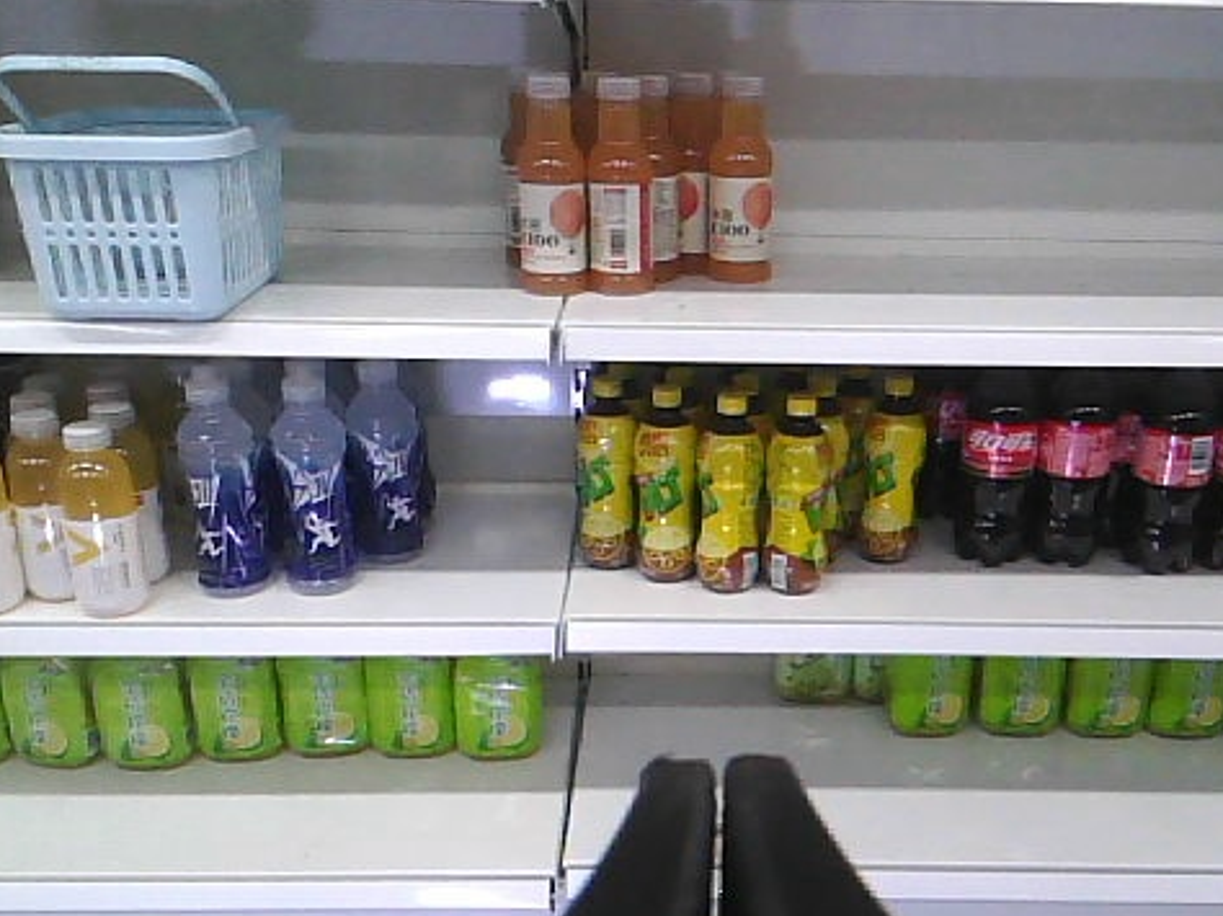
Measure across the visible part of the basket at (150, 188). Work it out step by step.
Real span ~ 23.9 cm
Endpoints: (7, 186), (278, 191)
Span in pixels = sqrt((278 - 7)**2 + (191 - 186)**2) = 271 px
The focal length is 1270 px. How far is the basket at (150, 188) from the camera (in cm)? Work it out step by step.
Distance = focal length * real span / span in pixels = 1270 * 23.9 / 271 = 112.0 cm
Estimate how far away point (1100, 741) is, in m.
1.54
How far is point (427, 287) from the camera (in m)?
1.26
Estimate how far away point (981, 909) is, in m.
1.35
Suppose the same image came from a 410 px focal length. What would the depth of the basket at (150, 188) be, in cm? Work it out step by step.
Distance = focal length * real span / span in pixels = 410 * 23.9 / 271 = 36.2 cm
